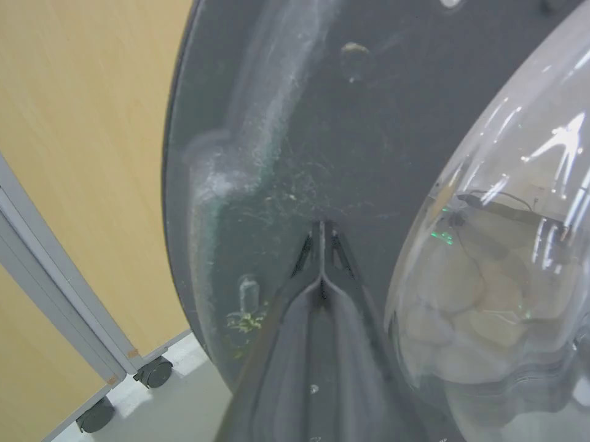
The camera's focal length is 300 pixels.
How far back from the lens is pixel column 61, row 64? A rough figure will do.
17 inches

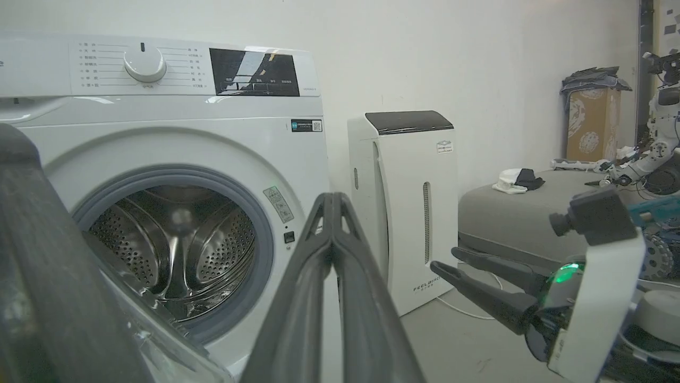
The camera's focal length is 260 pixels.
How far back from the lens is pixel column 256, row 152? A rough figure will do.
19 inches

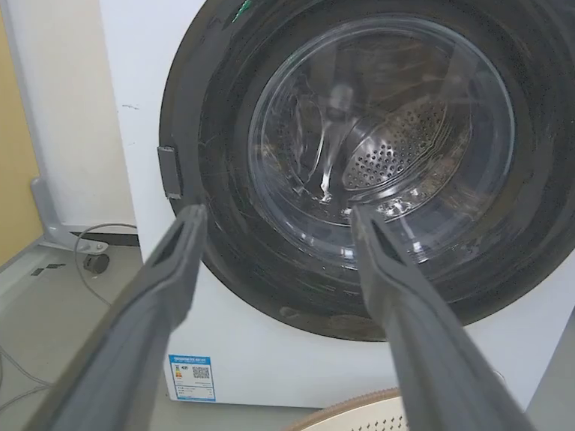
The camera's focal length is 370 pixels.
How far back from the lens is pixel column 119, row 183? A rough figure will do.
42 inches

